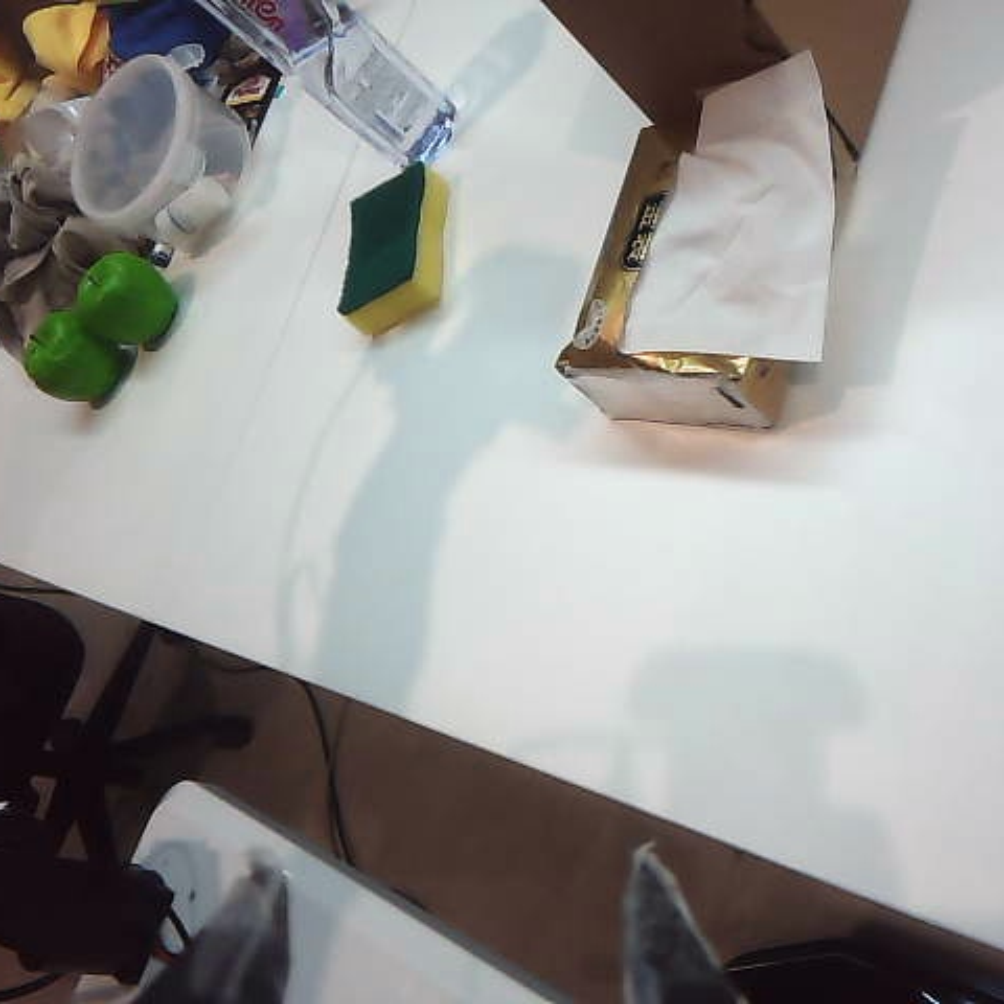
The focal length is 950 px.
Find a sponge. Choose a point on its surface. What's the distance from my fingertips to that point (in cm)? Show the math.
Where the fingertips would meet: at (462, 869), depth ≈ 9.6 cm
Sponge: at (394, 272), depth ≈ 62.5 cm
Forward = object depth - fingertip depth = 62.5 - 9.6 = 52.9 cm
Right of the fingertips ≈ -9.4 cm
Down from the fingertips ≈ -18.6 cm
Total distance = √(forward² + right² + down²) = √(52.9² + (-9.4)² + (-18.6)²) = 56.9 cm
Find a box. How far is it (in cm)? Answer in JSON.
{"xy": [668, 51], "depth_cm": 42.4}
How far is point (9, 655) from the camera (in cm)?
175.1
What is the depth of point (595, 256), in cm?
55.4
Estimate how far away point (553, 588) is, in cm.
48.3
